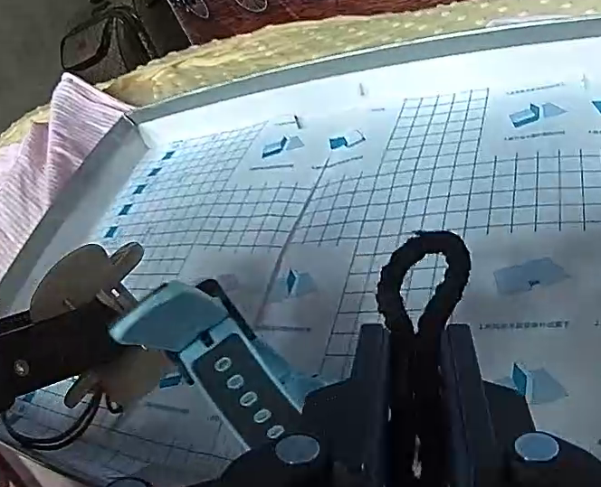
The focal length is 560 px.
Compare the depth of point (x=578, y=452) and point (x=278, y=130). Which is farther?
point (x=278, y=130)
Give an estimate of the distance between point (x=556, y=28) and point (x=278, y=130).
6.9 inches
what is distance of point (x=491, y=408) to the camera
3.4 inches
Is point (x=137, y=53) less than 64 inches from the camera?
yep
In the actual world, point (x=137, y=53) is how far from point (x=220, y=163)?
43.2 inches
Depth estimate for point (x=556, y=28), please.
9.6 inches
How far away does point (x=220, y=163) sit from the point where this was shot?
13.5 inches
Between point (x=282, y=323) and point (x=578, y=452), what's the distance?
6.6 inches
